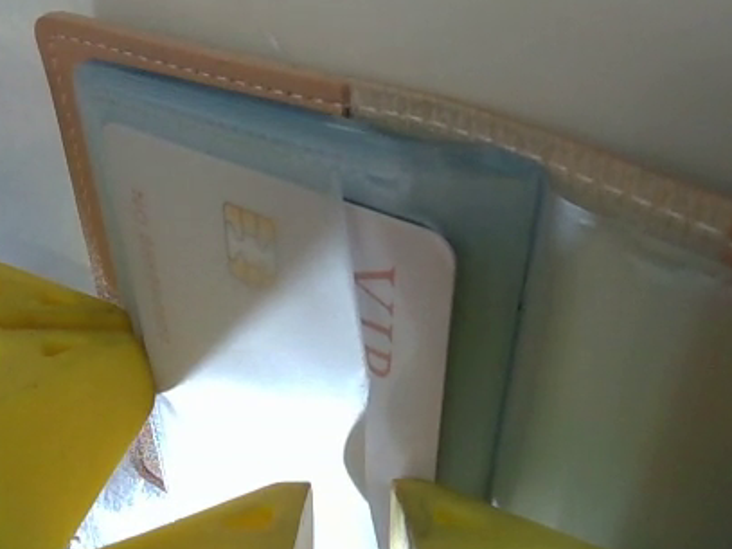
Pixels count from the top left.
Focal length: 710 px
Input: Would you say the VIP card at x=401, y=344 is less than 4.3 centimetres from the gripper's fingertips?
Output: yep
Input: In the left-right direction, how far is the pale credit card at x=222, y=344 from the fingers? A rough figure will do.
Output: 2 centimetres to the left
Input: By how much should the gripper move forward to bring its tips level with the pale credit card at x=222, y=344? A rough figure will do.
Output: ~2 centimetres
